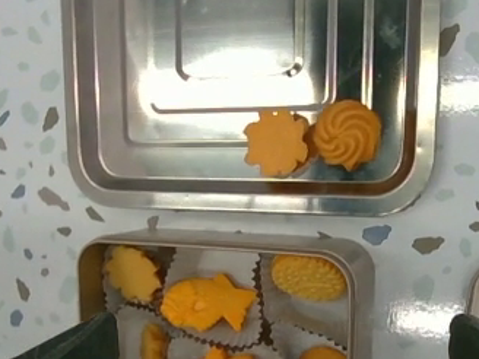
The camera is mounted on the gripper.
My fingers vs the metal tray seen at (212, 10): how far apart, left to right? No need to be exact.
Should be 5 centimeters left.
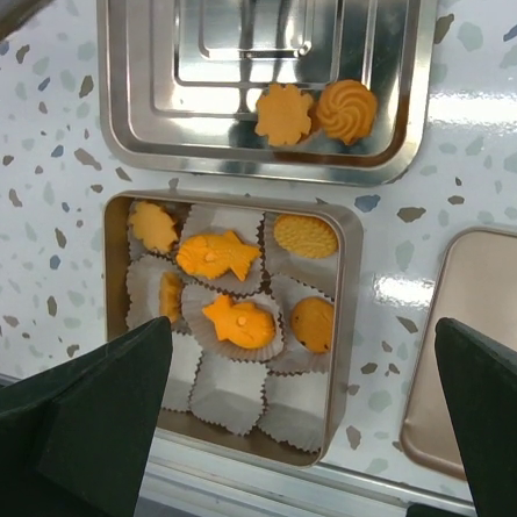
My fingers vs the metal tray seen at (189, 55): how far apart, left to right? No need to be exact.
Should be 9 centimeters left.
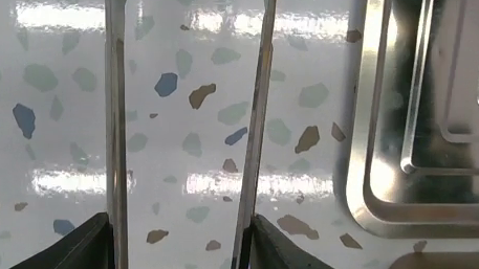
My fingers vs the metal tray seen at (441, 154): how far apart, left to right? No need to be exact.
Should be 17 centimeters right.
